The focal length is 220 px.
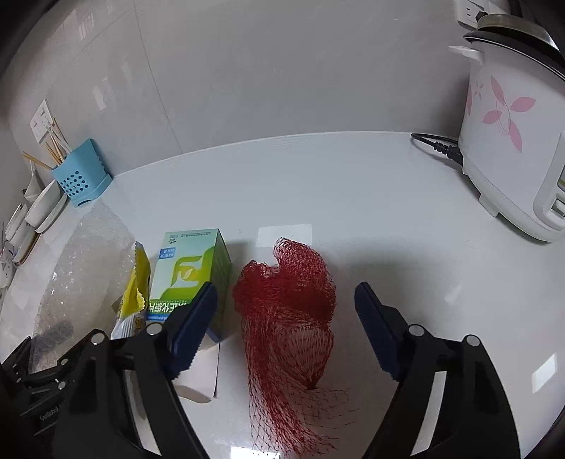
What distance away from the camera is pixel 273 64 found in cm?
25.2

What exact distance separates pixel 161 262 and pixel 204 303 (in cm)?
6.6

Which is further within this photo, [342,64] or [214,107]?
[214,107]

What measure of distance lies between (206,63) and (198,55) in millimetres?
20

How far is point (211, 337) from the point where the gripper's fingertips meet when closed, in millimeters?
64

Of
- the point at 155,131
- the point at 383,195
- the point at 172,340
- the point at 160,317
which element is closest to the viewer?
the point at 172,340

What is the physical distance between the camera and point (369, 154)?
10.99 inches

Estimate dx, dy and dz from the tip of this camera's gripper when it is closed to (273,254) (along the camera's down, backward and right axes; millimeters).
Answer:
(-15, -60, -14)

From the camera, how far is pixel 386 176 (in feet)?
0.794

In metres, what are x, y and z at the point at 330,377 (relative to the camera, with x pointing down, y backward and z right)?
(0.095, -0.115, 0.027)

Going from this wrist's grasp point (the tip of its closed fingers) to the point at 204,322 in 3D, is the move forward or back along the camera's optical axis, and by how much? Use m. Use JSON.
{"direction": "back", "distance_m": 0.036}

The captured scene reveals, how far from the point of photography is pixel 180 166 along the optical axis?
0.341 metres

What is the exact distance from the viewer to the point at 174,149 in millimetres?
364

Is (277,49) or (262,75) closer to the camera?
(277,49)

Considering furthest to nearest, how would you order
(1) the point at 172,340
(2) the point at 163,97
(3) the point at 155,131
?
(3) the point at 155,131, (2) the point at 163,97, (1) the point at 172,340

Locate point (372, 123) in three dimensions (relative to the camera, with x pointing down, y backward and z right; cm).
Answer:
(-17.9, -31.5, 14.0)

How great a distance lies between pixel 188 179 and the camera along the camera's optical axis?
30.3cm

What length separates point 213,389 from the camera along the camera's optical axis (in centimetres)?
11.4

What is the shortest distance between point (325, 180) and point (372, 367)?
20.1 cm

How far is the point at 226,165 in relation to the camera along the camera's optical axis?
0.310 meters

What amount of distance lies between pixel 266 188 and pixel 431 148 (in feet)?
0.895

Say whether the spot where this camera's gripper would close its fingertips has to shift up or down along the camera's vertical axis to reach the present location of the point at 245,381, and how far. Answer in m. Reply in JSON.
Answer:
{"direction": "down", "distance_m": 0.066}

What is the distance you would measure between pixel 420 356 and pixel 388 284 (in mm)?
107

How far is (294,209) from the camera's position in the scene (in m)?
0.225

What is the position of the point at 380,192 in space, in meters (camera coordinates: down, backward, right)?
(-0.042, -0.224, 0.103)

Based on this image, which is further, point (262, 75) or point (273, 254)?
point (262, 75)

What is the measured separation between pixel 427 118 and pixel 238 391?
1.465 feet
